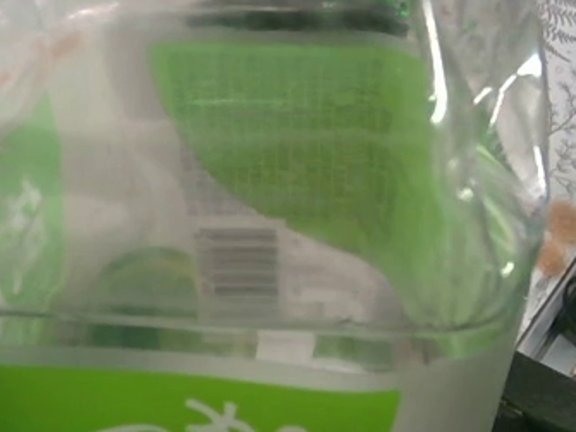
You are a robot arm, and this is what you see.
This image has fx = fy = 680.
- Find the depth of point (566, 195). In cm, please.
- 56.9 centimetres
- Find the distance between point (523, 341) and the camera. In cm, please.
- 49.3 centimetres
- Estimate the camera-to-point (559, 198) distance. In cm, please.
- 56.4 centimetres
